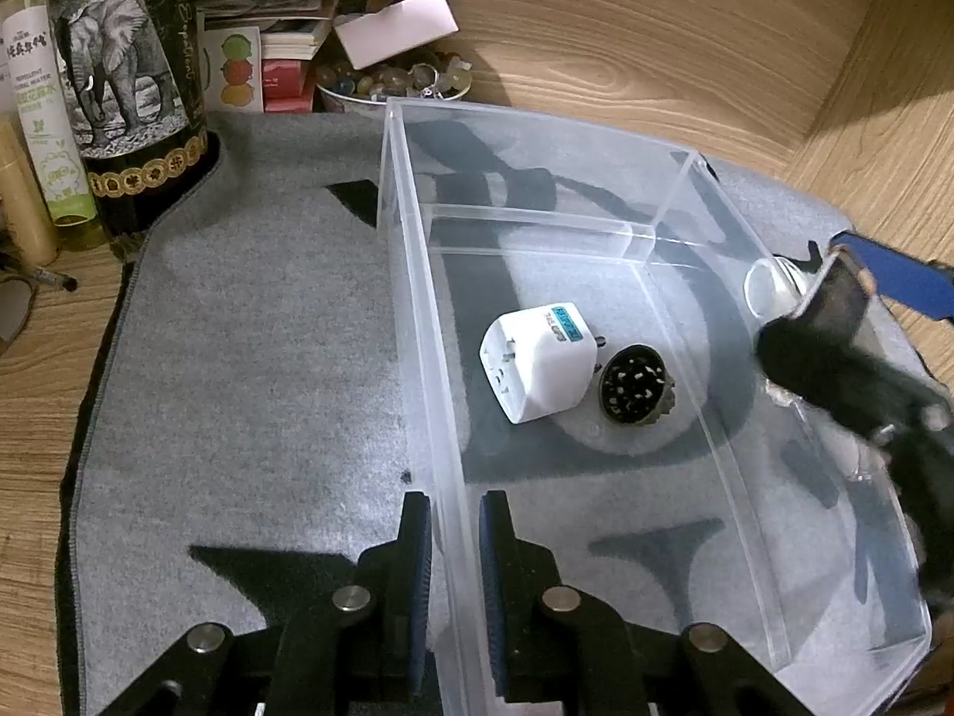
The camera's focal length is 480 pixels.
Suppose the image is rotated 180 degrees. Which of the white plug adapter or the dark wine bottle located at [127, 115] would end up nearer the top edge?
A) the dark wine bottle
B) the white plug adapter
B
If the photo is rotated 180 degrees, on which side of the white plug adapter does the dark wine bottle located at [127, 115] appear, right or left?
A) left
B) right
B
If a finger tracing straight across the picture must touch the dark wine bottle located at [127, 115] before the white plug adapter, does it start from the left or right?
A) left
B) right
A
